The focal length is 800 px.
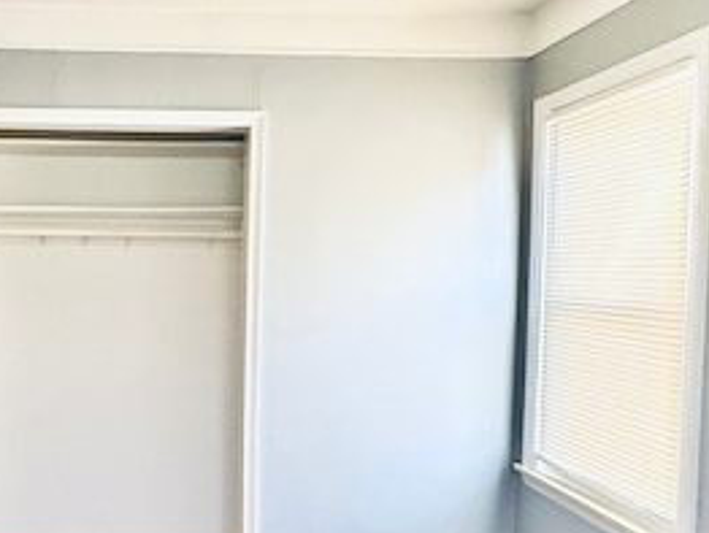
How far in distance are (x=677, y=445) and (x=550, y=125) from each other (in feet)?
4.08

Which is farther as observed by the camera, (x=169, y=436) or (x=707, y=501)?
(x=169, y=436)

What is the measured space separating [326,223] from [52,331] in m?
1.53

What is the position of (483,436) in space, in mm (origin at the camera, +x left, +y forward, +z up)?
(-461, 3316, -669)

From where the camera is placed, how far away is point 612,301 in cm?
279

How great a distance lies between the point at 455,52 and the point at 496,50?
153 mm

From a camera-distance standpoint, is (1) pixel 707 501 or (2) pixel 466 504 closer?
(1) pixel 707 501

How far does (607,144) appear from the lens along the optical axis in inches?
112

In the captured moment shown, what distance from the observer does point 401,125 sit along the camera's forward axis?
127 inches

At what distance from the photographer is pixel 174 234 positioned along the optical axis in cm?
382

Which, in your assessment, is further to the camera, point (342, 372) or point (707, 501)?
point (342, 372)

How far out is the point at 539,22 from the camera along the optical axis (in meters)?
3.26

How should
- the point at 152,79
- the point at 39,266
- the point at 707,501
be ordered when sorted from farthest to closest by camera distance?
the point at 39,266
the point at 152,79
the point at 707,501

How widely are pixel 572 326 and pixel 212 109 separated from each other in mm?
1496

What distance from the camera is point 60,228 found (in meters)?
3.68

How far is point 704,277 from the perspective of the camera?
2370 mm

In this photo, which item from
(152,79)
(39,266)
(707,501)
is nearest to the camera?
(707,501)

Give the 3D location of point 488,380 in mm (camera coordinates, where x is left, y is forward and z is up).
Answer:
(-477, 3314, -446)

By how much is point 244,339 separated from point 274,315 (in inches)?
6.0

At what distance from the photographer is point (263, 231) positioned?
3086mm

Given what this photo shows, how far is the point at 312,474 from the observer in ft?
10.3

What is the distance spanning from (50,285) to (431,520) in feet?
6.63

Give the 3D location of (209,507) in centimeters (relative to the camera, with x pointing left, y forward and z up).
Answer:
(73, 390, -120)
